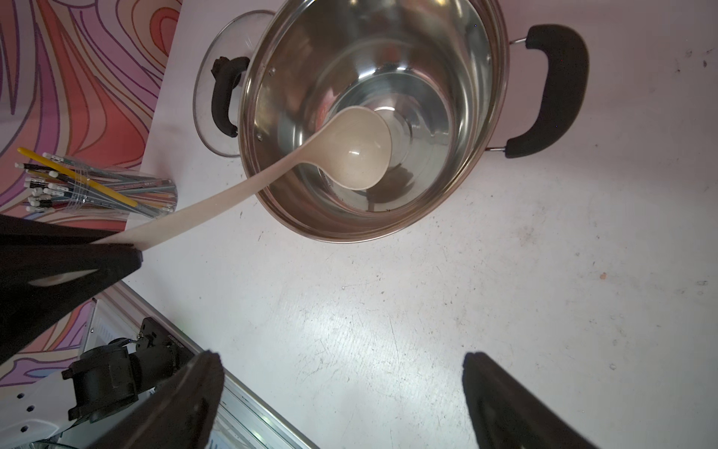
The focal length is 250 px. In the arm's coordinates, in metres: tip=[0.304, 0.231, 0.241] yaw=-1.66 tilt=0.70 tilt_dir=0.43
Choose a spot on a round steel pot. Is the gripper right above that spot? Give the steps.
Round steel pot: at (412, 60)
Spot straight below the gripper: (420, 292)
Error right in the image ≈ 0.005 m, ignoring height (the point only appears left of the landing spot because of the viewpoint)
Error up in the image ≈ 0.260 m
Image right, in the arm's axes = (cos(yaw), sin(yaw)) = (cos(-1.66), sin(-1.66)) = (-0.089, -0.996)
Image up, in the arm's axes = (-sin(yaw), cos(yaw)) = (0.996, -0.089)
Move = error right × image right + error up × image up = 0.005 × (-0.089, -0.996) + 0.260 × (0.996, -0.089) = (0.259, -0.028) m
New position = tip + move = (0.304, 0.231) + (0.259, -0.028) = (0.563, 0.203) m
Distance to move = √(0.259² + (-0.028)²) = 0.261 m
Lined up (within 0.02 m)? 0.261 ≥ 0.02, so no
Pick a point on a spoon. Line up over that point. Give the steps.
Spoon: at (347, 148)
Spot straight below the gripper: (420, 292)
Error right in the image ≈ -0.060 m
Error up in the image ≈ 0.147 m
Image right, in the arm's axes = (cos(yaw), sin(yaw)) = (cos(-1.66), sin(-1.66)) = (-0.089, -0.996)
Image up, in the arm's axes = (-sin(yaw), cos(yaw)) = (0.996, -0.089)
Move = error right × image right + error up × image up = -0.060 × (-0.089, -0.996) + 0.147 × (0.996, -0.089) = (0.152, 0.047) m
New position = tip + move = (0.304, 0.231) + (0.152, 0.047) = (0.456, 0.278) m
Distance to move = √(0.152² + 0.047²) = 0.159 m
Lined up before moving (within 0.02 m)? 0.159 ≥ 0.02, so no
